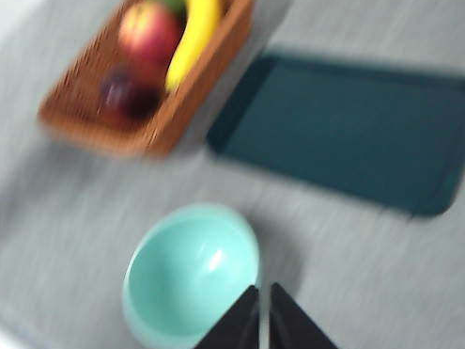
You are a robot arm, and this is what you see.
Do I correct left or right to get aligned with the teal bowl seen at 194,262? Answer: left
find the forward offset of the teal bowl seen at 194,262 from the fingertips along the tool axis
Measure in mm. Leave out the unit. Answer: 250
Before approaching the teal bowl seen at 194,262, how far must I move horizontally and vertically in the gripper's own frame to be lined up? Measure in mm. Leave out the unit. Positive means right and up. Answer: -65, -134
